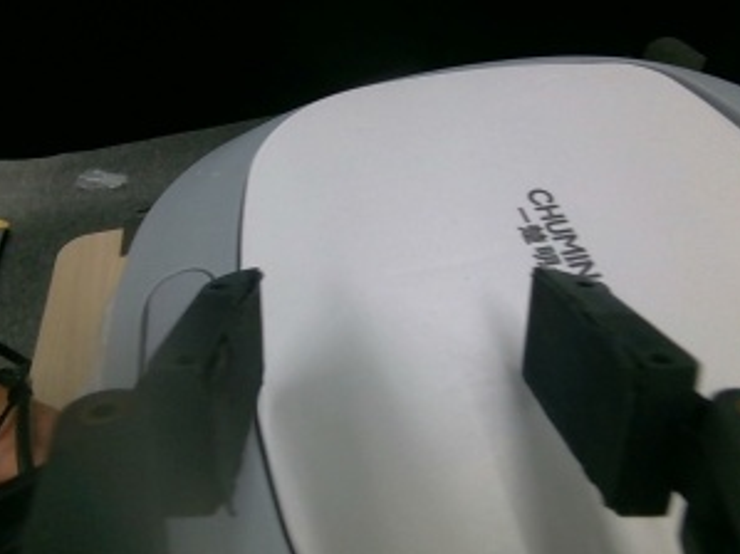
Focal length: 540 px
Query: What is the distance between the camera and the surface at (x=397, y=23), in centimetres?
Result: approximately 113.0 cm
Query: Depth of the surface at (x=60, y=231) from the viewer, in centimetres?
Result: approximately 144.4 cm
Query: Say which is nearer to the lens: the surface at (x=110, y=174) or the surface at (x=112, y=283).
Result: the surface at (x=112, y=283)
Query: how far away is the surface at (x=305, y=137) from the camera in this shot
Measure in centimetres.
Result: approximately 17.9 cm
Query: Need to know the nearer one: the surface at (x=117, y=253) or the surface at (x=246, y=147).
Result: the surface at (x=246, y=147)
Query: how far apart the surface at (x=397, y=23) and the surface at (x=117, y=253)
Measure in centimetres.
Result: approximately 87.2 cm
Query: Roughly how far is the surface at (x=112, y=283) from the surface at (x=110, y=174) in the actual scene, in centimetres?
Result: approximately 127.6 cm
